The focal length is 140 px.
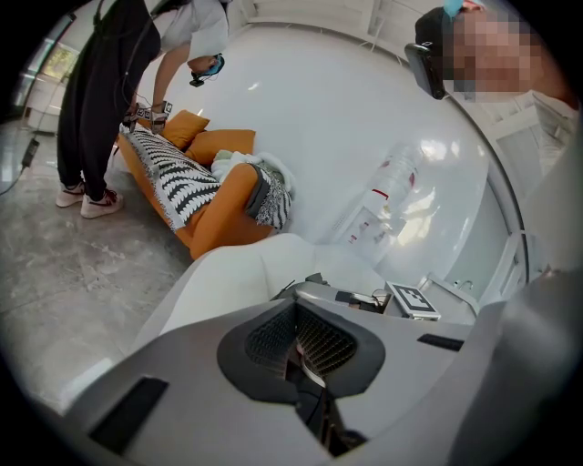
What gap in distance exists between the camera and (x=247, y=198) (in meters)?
0.402

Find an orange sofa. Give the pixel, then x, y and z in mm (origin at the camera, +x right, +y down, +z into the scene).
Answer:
(204, 214), at (-285, -64, 403)

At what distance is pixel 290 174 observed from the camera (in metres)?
0.754

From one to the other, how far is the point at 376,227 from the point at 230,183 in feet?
2.304

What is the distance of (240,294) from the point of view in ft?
0.816

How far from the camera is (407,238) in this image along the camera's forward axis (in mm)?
915

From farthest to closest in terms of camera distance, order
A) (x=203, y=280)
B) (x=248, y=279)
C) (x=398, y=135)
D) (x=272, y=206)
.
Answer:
(x=398, y=135) > (x=272, y=206) > (x=248, y=279) > (x=203, y=280)

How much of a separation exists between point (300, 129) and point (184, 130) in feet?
3.257

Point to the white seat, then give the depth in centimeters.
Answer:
(241,273), 28.0 centimeters

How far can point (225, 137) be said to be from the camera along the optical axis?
2.737ft

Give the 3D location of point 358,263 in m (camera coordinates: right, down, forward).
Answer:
(0.286, 0.128, 0.558)

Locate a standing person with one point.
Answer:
[100, 90]

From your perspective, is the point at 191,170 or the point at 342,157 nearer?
the point at 191,170

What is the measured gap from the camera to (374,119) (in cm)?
83.1

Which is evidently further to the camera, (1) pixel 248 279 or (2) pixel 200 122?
(2) pixel 200 122

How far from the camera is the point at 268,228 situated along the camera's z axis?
696 mm

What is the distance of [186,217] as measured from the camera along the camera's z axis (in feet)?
1.289

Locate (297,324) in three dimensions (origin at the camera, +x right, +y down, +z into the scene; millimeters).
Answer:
(4, 74, 101)

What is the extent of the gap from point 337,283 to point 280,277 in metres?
0.246

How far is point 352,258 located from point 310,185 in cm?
63.3
